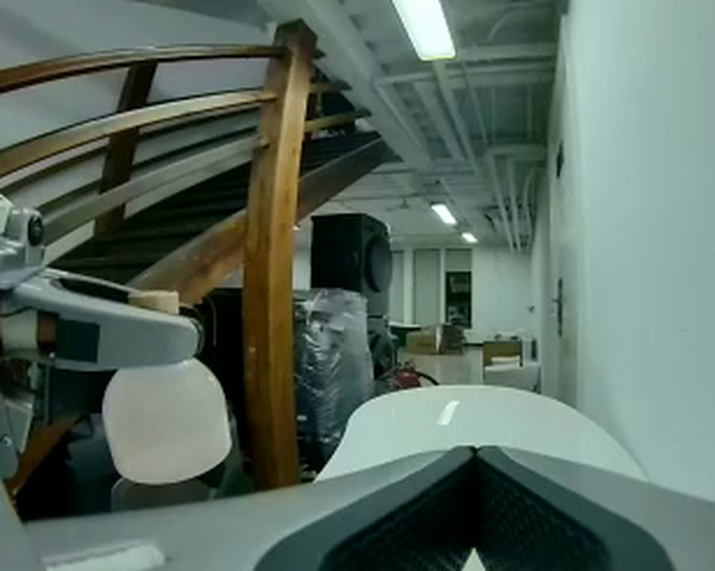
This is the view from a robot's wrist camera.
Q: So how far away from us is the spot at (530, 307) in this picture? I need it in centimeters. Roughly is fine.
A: About 347 centimeters
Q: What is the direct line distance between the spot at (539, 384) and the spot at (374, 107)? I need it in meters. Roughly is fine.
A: About 3.05 meters
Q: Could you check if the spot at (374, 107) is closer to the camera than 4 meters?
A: Yes
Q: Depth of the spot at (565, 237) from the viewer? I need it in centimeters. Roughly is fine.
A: About 139 centimeters
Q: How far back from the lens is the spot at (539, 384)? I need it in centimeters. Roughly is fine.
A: About 329 centimeters
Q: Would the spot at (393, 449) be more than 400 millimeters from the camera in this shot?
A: Yes
